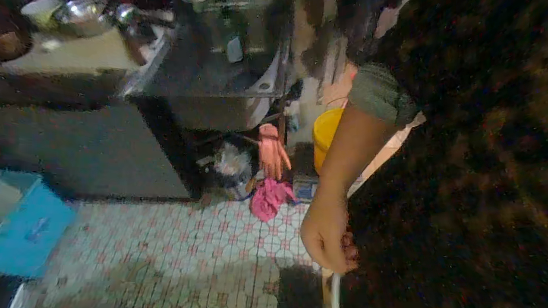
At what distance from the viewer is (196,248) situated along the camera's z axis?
1.245 meters

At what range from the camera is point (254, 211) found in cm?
132.0

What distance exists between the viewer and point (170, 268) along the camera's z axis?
3.911 ft

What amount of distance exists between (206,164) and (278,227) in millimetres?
486

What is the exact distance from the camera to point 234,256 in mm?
1249

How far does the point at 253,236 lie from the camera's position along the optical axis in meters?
1.310

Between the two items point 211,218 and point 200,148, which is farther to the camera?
point 211,218

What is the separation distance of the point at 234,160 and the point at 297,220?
453mm

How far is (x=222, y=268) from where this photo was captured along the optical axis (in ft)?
3.976

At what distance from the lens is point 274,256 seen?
1.308m

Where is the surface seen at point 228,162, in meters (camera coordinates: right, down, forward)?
(-0.213, 0.042, 1.212)

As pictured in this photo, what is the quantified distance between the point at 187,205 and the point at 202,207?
7.7 cm

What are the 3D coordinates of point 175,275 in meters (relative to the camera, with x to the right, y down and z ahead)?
(-0.469, 0.580, 1.221)

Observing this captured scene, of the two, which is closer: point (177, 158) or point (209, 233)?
point (177, 158)

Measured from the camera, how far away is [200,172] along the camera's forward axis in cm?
119.8

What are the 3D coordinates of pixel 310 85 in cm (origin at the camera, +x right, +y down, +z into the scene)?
(17.6, -33.3, 125.1)

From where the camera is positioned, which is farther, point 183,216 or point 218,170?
point 183,216

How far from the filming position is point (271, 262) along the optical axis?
1284 mm

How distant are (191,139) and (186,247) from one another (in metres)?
0.538

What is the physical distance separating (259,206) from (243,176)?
0.691 ft

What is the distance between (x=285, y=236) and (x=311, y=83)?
772 mm
